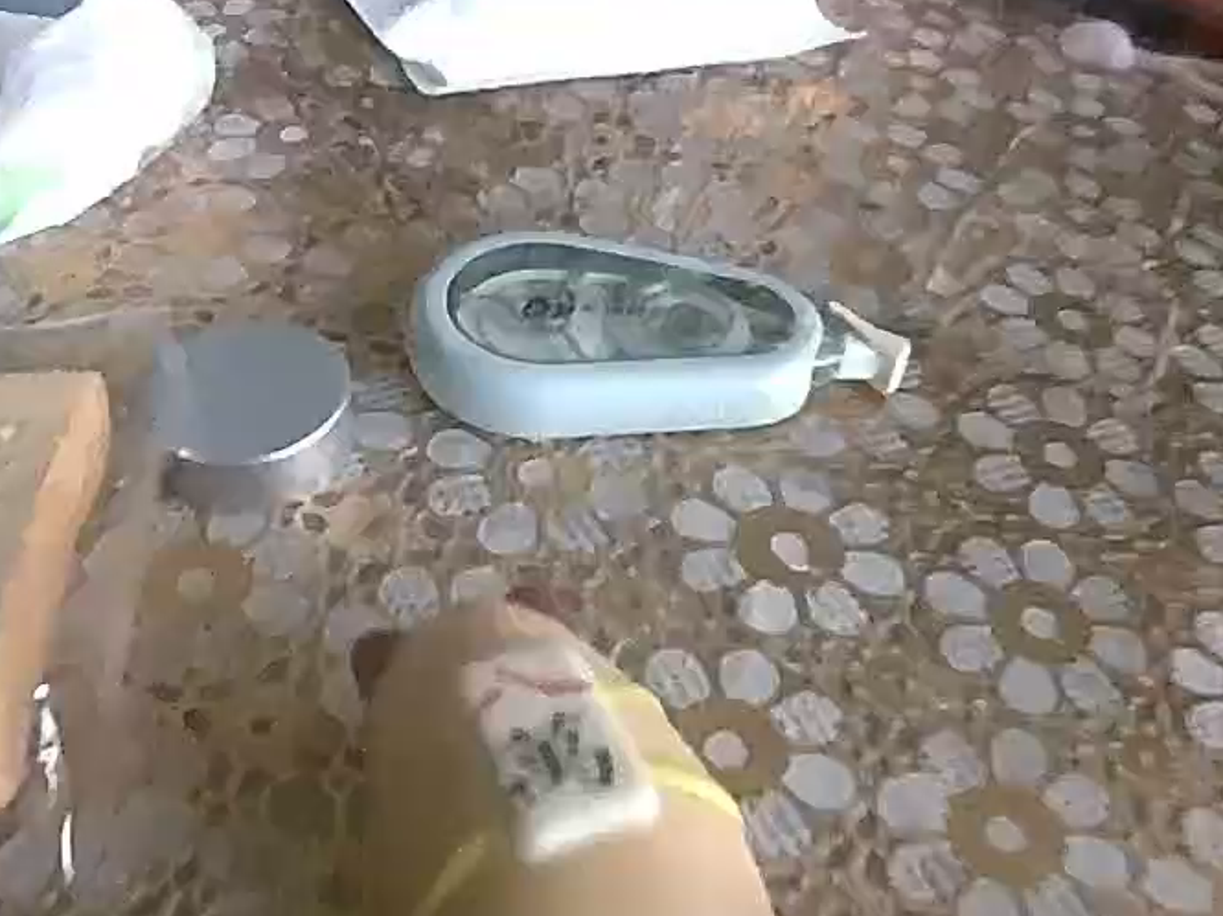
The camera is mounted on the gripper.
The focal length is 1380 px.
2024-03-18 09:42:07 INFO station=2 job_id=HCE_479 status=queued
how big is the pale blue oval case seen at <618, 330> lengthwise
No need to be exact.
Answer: 98 mm
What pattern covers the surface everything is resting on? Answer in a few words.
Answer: A pattern of flowers
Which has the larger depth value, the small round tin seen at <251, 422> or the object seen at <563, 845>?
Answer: the small round tin
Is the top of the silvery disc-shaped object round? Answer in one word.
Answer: Yes
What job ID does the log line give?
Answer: The job ID in the log line is HCE_479.
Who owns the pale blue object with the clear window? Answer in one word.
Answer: Unknown
